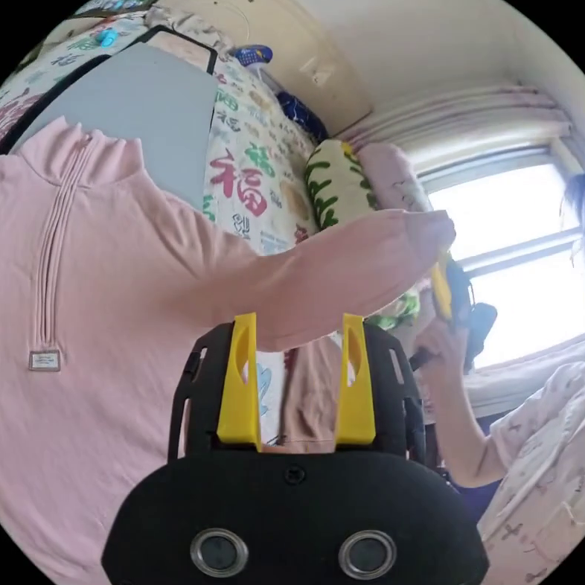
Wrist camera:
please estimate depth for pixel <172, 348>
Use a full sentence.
Seen from the camera, pixel <172, 348> lies at a depth of 0.305 meters.
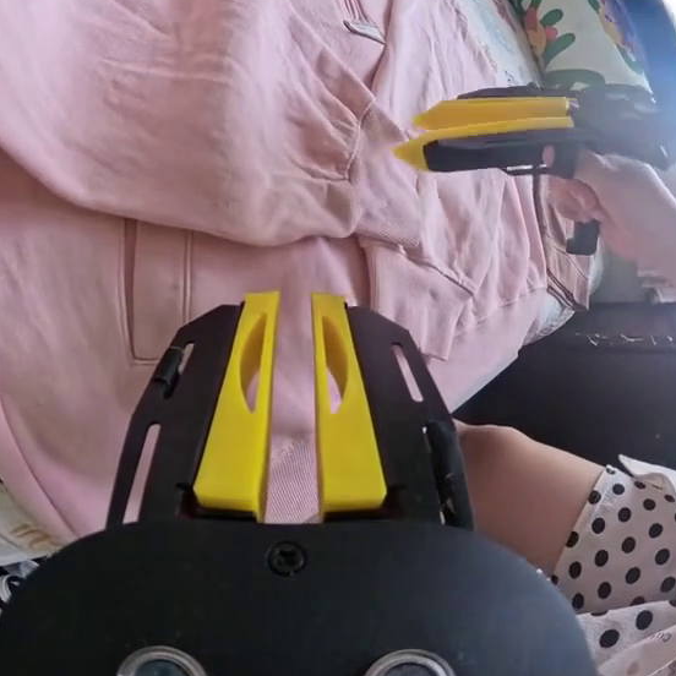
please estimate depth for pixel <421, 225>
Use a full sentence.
Seen from the camera, pixel <421, 225> lies at a depth of 0.297 meters.
